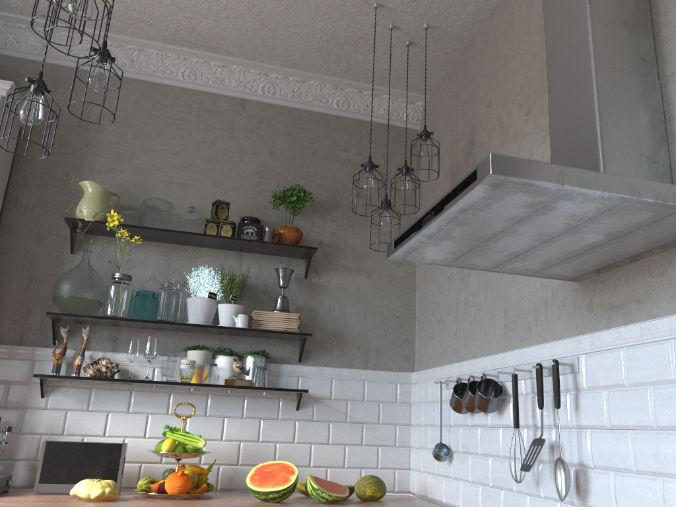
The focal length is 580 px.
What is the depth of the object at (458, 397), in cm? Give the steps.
Edge pixels: (458, 377), (458, 413)
Actual size ≈ 16.0 cm
Size in pixels = 413 - 377 = 36 px
Distance = focal length · actual size / size in pixels = 580 · 16.0 / 36 = 257.8 cm
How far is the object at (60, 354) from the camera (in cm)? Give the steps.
Edge pixels: (67, 325), (52, 374)
Actual size ≈ 25.8 cm
Size in pixels = √((67 - 52)² + (374 - 325)²) = 51 px
Distance = focal length · actual size / size in pixels = 580 · 25.8 / 51 = 293.4 cm
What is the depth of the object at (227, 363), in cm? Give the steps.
Edge pixels: (223, 347), (223, 384)
Actual size ≈ 20.2 cm
Size in pixels = 384 - 347 = 37 px
Distance = focal length · actual size / size in pixels = 580 · 20.2 / 37 = 316.6 cm
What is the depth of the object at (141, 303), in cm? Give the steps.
Edge pixels: (143, 290), (143, 319)
Actual size ≈ 15.7 cm
Size in pixels = 319 - 290 = 29 px
Distance = focal length · actual size / size in pixels = 580 · 15.7 / 29 = 314.0 cm
